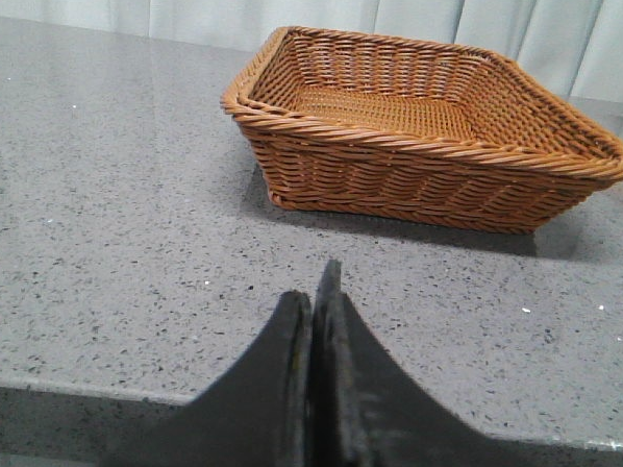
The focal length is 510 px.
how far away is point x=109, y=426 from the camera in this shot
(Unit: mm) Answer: 189
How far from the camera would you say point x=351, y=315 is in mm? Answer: 104
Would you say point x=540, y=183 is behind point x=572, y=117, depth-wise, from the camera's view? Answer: no
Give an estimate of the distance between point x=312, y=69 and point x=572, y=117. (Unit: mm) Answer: 289
